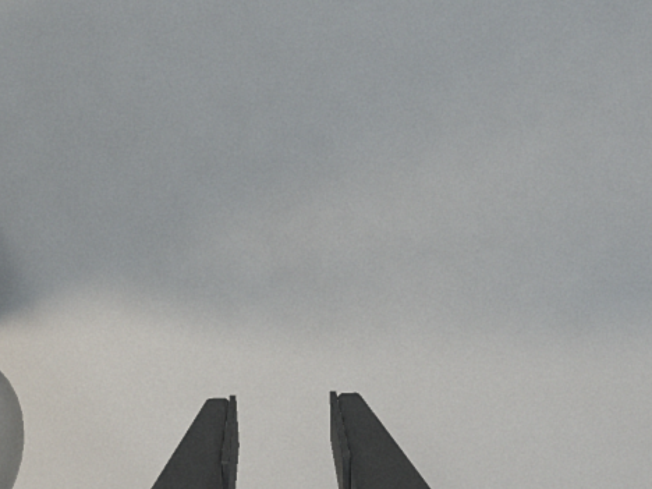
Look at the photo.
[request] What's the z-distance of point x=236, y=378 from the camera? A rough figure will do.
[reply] 16 cm
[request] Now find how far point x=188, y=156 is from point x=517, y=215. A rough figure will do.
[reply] 7 cm
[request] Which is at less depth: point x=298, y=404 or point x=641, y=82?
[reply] point x=641, y=82
